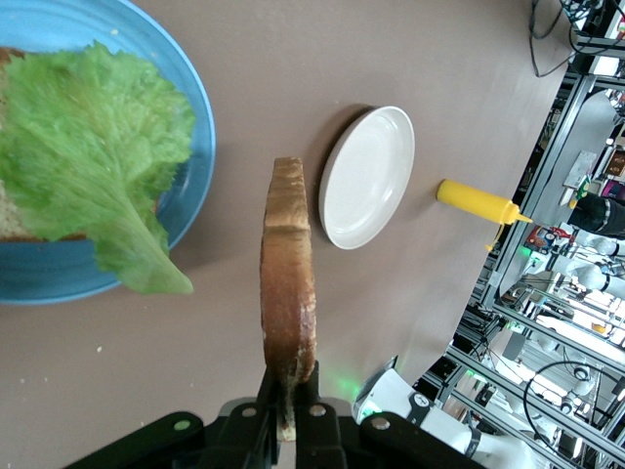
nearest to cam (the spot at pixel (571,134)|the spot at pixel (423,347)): the spot at pixel (423,347)
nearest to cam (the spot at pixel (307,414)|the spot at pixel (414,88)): the spot at pixel (307,414)
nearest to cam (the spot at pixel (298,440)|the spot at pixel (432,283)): the spot at pixel (298,440)
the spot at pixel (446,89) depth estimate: 62.9 centimeters
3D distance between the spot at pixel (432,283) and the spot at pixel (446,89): 56.5 centimeters
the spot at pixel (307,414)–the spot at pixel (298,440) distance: 1.8 centimeters
